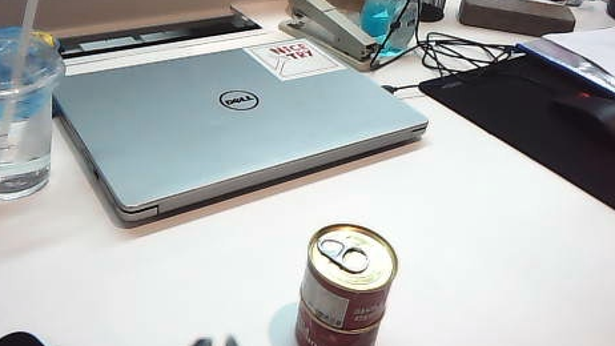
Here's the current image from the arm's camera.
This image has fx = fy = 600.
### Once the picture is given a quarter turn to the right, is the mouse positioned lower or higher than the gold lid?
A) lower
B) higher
A

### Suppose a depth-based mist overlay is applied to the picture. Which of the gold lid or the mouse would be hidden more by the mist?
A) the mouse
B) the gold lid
A

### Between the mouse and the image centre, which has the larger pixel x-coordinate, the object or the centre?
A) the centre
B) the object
B

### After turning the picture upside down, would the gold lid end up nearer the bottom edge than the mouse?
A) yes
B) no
B

